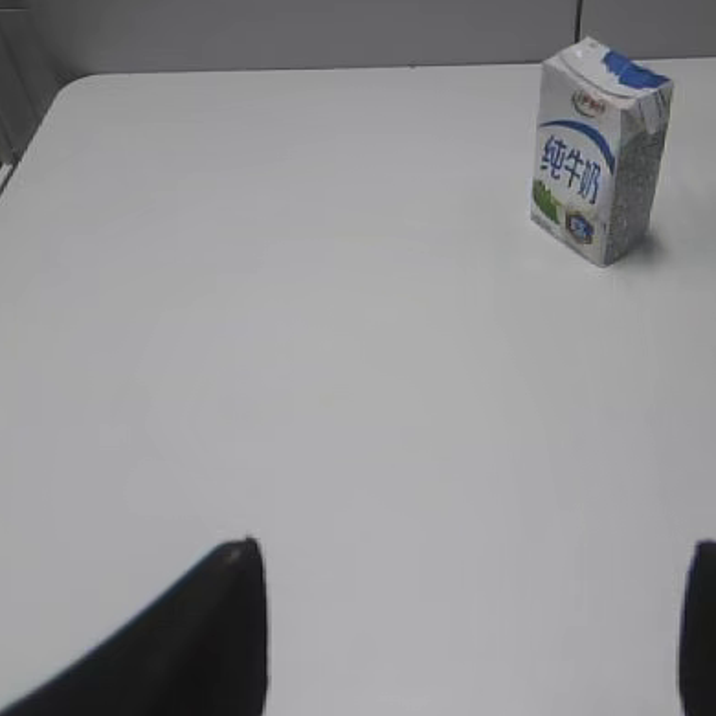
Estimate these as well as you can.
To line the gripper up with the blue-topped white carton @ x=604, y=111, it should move 2.8 in to the right and 1.4 in up.
